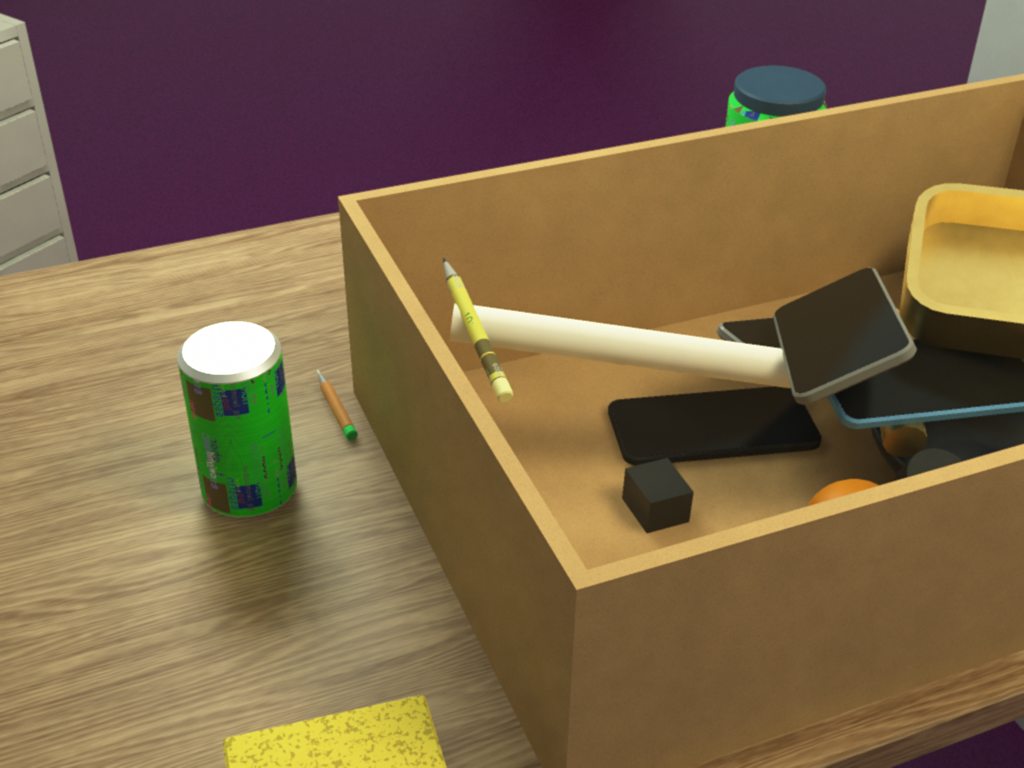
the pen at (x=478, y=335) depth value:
32.1 inches.
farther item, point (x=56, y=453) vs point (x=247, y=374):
Point (x=56, y=453).
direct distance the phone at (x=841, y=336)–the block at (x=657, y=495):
6.2 inches.
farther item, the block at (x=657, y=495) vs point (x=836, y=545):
The block at (x=657, y=495).
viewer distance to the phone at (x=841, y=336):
32.0 inches.
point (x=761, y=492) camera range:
35.3 inches.
